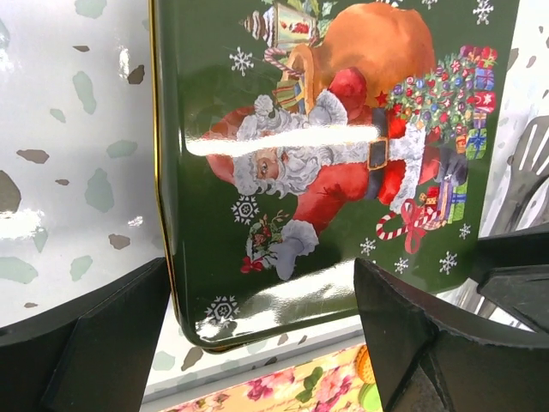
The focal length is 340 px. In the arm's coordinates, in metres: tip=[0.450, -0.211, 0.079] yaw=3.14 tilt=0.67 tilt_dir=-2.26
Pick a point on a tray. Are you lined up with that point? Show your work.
Tray: at (269, 215)
Spot straight below the gripper: (261, 263)
Error right in the picture ≈ 0.001 m
Error up in the picture ≈ 0.025 m
Picture right, in the arm's axes = (cos(yaw), sin(yaw)) = (cos(3.14), sin(3.14)) = (-1.000, 0.002)
Picture up, in the arm's axes = (-sin(yaw), cos(yaw)) = (-0.002, -1.000)
Move = error right * picture right + error up * picture up = 0.001 * (-1.000, 0.002) + 0.025 * (-0.002, -1.000) = (-0.001, -0.025) m
Goal = tip + move = (0.450, -0.211) + (-0.001, -0.025) = (0.449, -0.236) m
Length of the move = sqrt((-0.001)^2 + (-0.025)^2) = 0.025 m
Lined up (within 0.02 m)? 0.025 >= 0.02, so no
